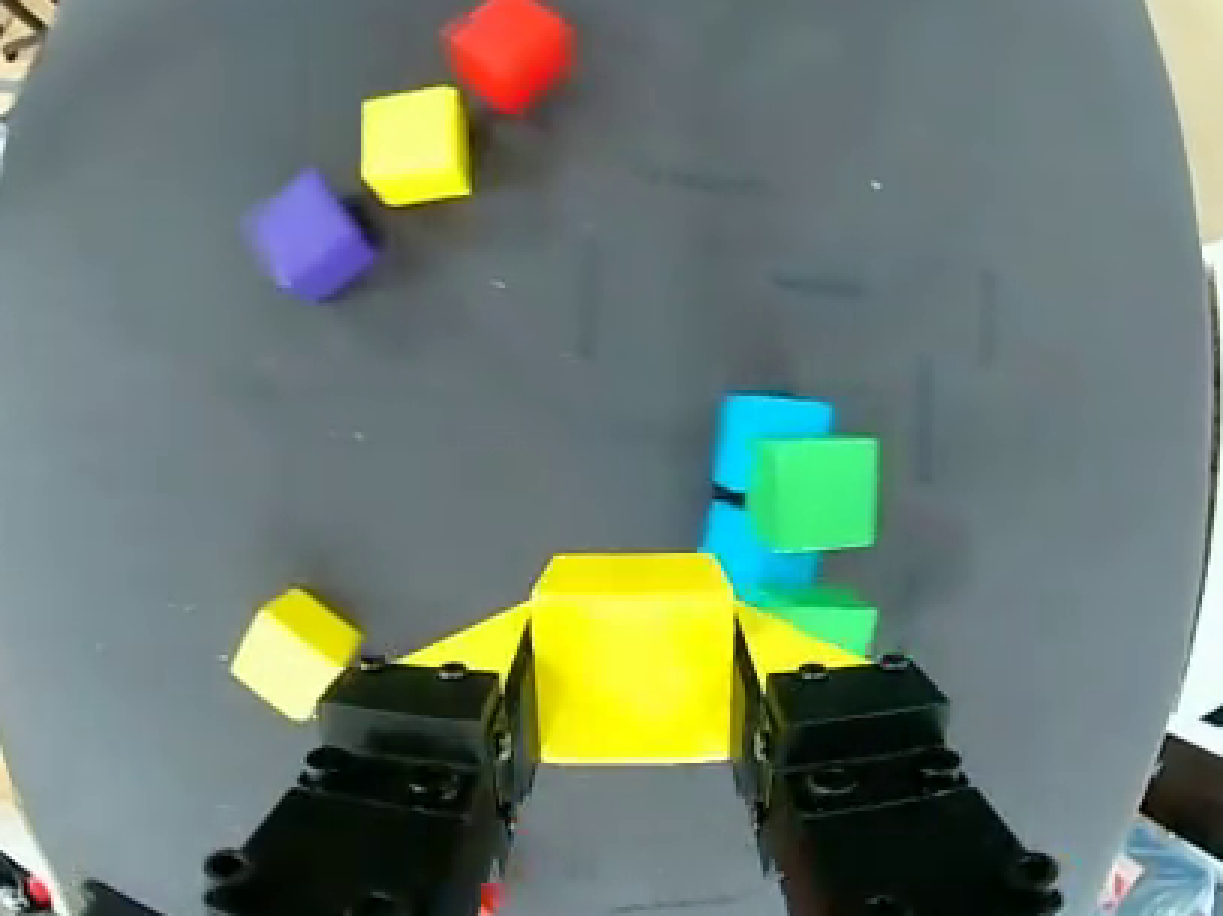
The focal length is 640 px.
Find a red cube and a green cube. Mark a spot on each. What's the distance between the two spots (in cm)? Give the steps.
Red cube: at (506, 49), depth ≈ 19.0 cm
Green cube: at (812, 485), depth ≈ 16.3 cm
Difference across the image ≈ 16.7 cm
Depth difference = 19.0 - 16.3 = 2.7 cm
Distance = √(difference across the image² + depth difference²) = √(16.7² + 2.7²) = 16.9 cm
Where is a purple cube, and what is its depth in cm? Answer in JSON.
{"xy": [308, 238], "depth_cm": 17.7}
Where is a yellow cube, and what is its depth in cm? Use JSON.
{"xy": [413, 133], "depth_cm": 18.3}
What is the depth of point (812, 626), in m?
0.160
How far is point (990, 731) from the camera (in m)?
0.226
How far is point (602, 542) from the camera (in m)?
0.212
